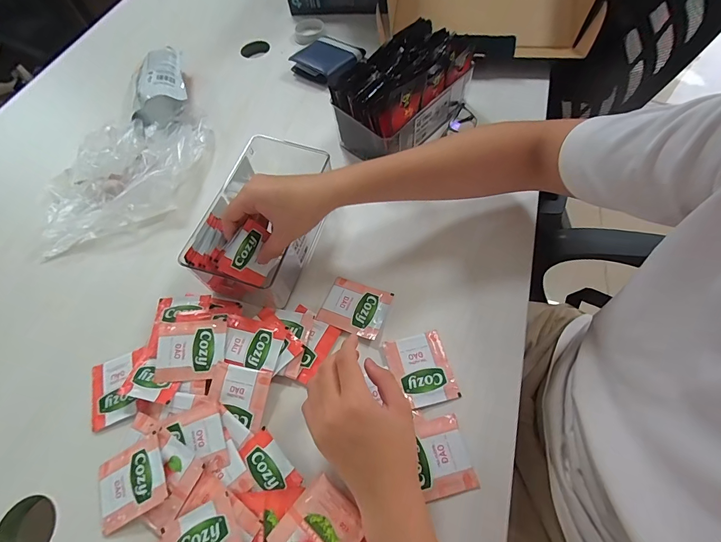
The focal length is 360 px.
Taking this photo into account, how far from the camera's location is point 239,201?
0.378 meters

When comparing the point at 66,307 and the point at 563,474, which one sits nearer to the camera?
the point at 563,474

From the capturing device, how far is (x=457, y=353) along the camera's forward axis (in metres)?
0.401

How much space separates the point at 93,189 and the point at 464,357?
0.566m

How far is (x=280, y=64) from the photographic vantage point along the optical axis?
69.4cm

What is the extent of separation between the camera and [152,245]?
516 mm

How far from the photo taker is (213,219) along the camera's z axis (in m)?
0.421

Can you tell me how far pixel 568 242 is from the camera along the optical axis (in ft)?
1.867

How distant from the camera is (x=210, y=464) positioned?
352 mm

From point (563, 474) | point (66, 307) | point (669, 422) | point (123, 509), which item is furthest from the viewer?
point (66, 307)

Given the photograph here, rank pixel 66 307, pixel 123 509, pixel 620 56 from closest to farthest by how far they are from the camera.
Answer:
pixel 123 509
pixel 66 307
pixel 620 56

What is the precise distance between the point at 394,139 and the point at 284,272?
23.2 centimetres

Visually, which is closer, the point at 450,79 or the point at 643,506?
the point at 643,506

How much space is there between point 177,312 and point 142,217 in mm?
177

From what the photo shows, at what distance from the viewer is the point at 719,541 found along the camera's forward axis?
24.4 centimetres

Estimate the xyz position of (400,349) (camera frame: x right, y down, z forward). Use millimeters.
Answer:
(45, 86, 401)

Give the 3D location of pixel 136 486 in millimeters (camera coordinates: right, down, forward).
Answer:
(-217, 208, 349)

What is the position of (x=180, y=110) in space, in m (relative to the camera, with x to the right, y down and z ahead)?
(-0.306, -0.273, 0.615)

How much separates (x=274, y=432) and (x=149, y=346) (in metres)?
0.184

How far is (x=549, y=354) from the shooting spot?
0.506m

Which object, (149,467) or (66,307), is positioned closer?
(149,467)

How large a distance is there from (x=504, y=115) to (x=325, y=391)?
610 millimetres

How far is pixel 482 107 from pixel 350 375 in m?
0.576
